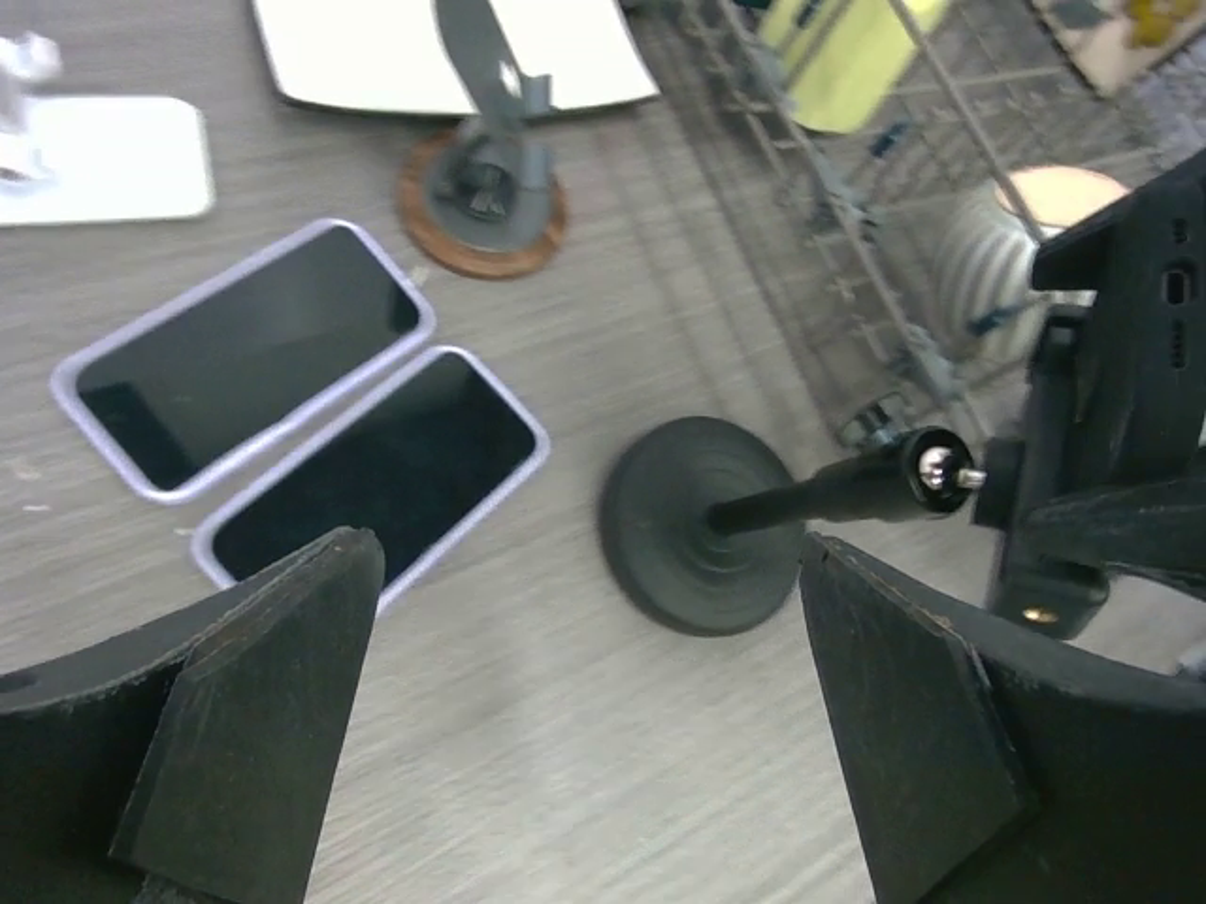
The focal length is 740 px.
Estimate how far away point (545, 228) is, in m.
0.40
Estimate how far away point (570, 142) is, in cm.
43.6
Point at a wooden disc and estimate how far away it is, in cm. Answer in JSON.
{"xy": [445, 249], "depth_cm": 38.1}
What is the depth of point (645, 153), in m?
0.45
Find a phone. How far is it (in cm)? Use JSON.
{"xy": [191, 390], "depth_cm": 31.9}
